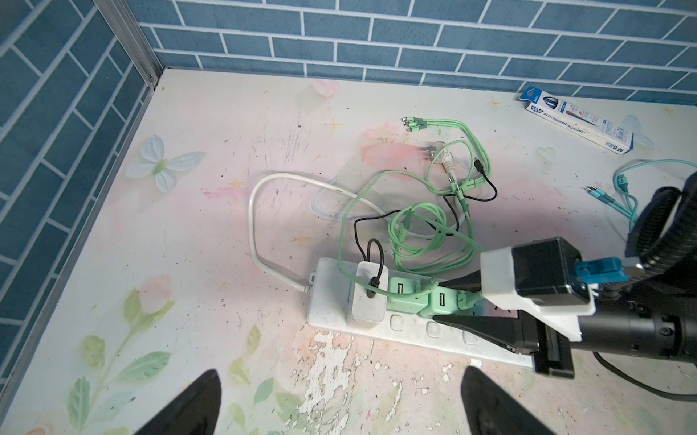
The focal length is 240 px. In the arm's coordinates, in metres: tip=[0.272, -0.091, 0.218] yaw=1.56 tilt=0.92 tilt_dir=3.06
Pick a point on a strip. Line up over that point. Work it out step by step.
Strip: at (327, 301)
Going straight down, the gripper lands at: (320, 369)
Offset right in the picture ~ 0.006 m
Offset up in the picture ~ 0.068 m
Picture right, in the arm's axes = (cos(yaw), sin(yaw)) = (cos(1.56), sin(1.56)) = (0.011, 1.000)
Picture up, in the arm's axes = (-sin(yaw), cos(yaw)) = (-1.000, 0.011)
Move = offset right * picture right + offset up * picture up = 0.006 * (0.011, 1.000) + 0.068 * (-1.000, 0.011) = (-0.068, 0.007) m
New position = tip + move = (0.272, -0.091) + (-0.068, 0.007) = (0.204, -0.084) m
Length of the move = sqrt((-0.068)**2 + 0.007**2) = 0.068 m
Lined up before the move (within 0.02 m)? 0.068 >= 0.02, so no
